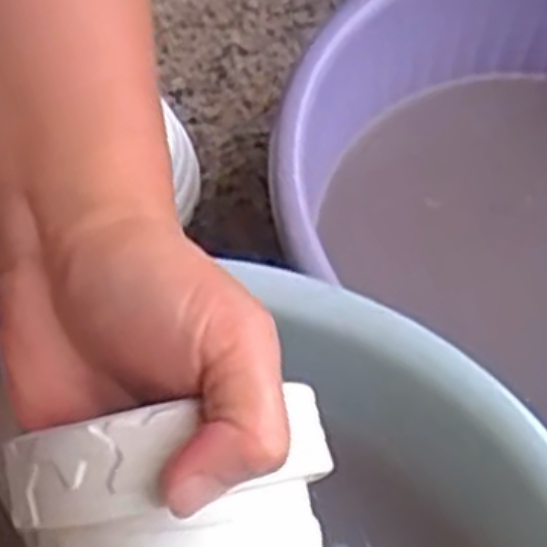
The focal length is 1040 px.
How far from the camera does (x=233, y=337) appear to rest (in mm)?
254

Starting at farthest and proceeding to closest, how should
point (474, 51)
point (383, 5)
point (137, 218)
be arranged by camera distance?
point (474, 51) > point (383, 5) > point (137, 218)

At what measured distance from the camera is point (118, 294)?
263 millimetres

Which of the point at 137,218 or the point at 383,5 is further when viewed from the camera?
the point at 383,5

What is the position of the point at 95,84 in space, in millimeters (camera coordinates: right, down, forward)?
(-50, -52, 292)

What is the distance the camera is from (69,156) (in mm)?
284

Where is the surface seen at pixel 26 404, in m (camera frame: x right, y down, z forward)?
(-0.069, 0.037, 0.289)

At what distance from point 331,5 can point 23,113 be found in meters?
0.41

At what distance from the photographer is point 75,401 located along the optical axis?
0.939 feet

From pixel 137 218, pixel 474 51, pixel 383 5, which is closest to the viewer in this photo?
pixel 137 218

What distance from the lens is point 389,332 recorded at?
421mm

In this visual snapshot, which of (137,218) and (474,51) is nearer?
(137,218)

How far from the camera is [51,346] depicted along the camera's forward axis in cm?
28.1

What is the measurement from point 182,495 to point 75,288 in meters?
0.06

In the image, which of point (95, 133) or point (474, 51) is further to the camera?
point (474, 51)

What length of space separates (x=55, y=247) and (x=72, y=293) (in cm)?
1.6

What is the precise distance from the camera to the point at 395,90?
22.74 inches

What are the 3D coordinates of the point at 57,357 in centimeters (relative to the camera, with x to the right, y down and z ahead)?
(-5.9, 2.3, 28.2)

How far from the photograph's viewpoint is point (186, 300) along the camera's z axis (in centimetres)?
25.7

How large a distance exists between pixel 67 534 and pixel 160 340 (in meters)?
0.07

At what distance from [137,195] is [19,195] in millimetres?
35

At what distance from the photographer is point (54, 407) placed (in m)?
0.29

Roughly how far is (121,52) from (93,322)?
0.268 ft
